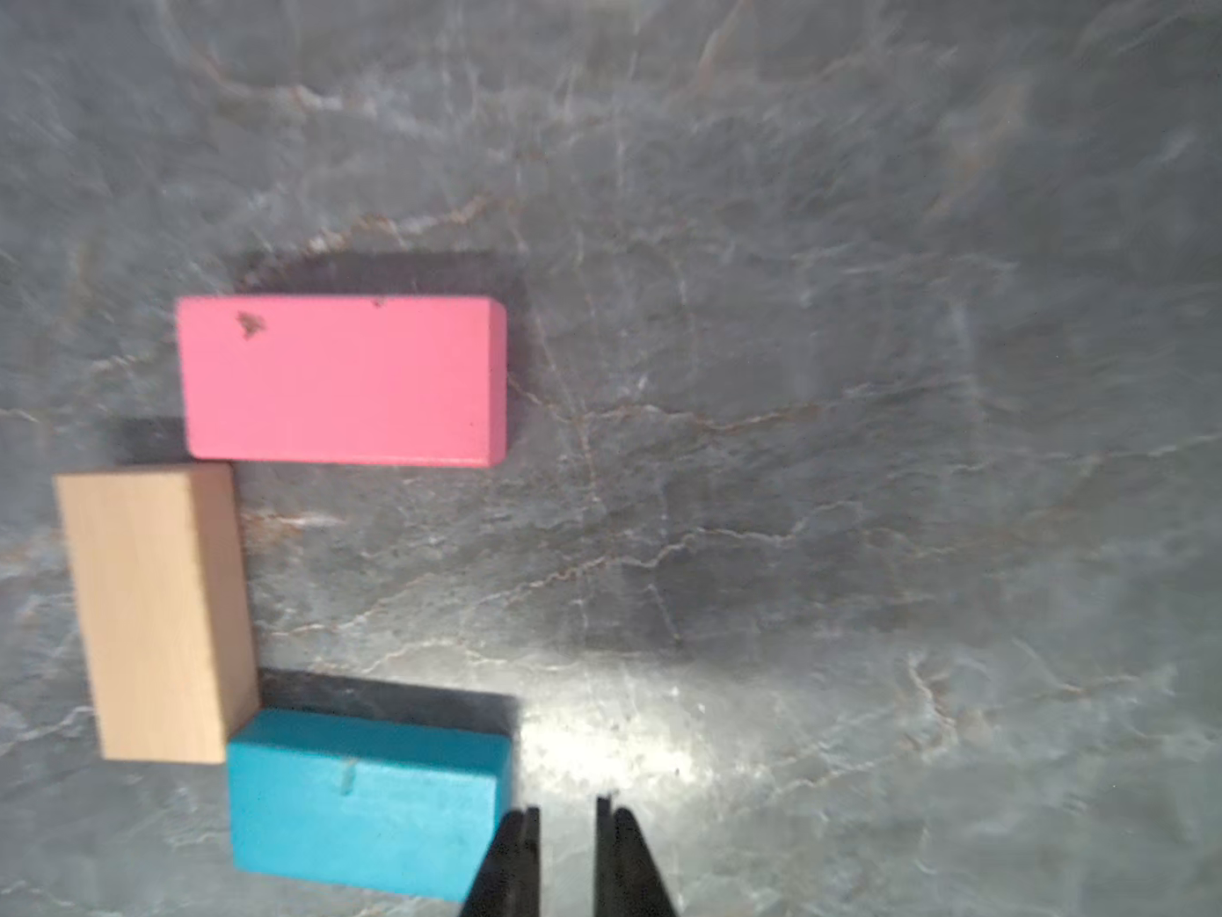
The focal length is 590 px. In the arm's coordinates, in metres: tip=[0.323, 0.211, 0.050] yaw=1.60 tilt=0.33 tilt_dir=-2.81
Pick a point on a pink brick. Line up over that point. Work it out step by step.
Pink brick: pixel (345, 379)
Where the gripper would land: (578, 731)
Offset right in the picture ≈ -0.043 m
Offset up in the picture ≈ 0.071 m
Picture right, in the arm's axes = (cos(yaw), sin(yaw)) = (cos(1.60), sin(1.60)) = (-0.029, 1.000)
Picture up, in the arm's axes = (-sin(yaw), cos(yaw)) = (-1.000, -0.029)
Move = offset right × picture right + offset up × picture up = -0.043 × (-0.029, 1.000) + 0.071 × (-1.000, -0.029) = (-0.070, -0.045) m
Goal = tip + move = (0.323, 0.211) + (-0.070, -0.045) = (0.253, 0.166) m
Length of the move = √((-0.070)² + (-0.045)²) = 0.083 m
Lined up before the move (within 0.02 m)? 0.083 ≥ 0.02, so no
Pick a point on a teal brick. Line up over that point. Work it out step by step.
Teal brick: pixel (366, 803)
Where the gripper would land: (578, 731)
Offset right in the picture ≈ -0.044 m
Offset up in the picture ≈ -0.011 m
Picture right, in the arm's axes = (cos(yaw), sin(yaw)) = (cos(1.60), sin(1.60)) = (-0.029, 1.000)
Picture up, in the arm's axes = (-sin(yaw), cos(yaw)) = (-1.000, -0.029)
Move = offset right × picture right + offset up × picture up = -0.044 × (-0.029, 1.000) + (-0.011) × (-1.000, -0.029) = (0.012, -0.044) m
Goal = tip + move = (0.323, 0.211) + (0.012, -0.044) = (0.335, 0.167) m
Length of the move = √(0.012² + (-0.044)²) = 0.046 m
Lined up before the move (within 0.02 m)? 0.046 ≥ 0.02, so no
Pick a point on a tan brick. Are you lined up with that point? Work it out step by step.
Tan brick: pixel (156, 611)
Where the gripper would land: (578, 731)
Offset right in the picture ≈ -0.087 m
Offset up in the picture ≈ 0.028 m
Picture right, in the arm's axes = (cos(yaw), sin(yaw)) = (cos(1.60), sin(1.60)) = (-0.029, 1.000)
Picture up, in the arm's axes = (-sin(yaw), cos(yaw)) = (-1.000, -0.029)
Move = offset right × picture right + offset up × picture up = -0.087 × (-0.029, 1.000) + 0.028 × (-1.000, -0.029) = (-0.025, -0.088) m
Goal = tip + move = (0.323, 0.211) + (-0.025, -0.088) = (0.298, 0.123) m
Length of the move = √((-0.025)² + (-0.088)²) = 0.091 m
Lined up (within 0.02 m)? 0.091 ≥ 0.02, so no
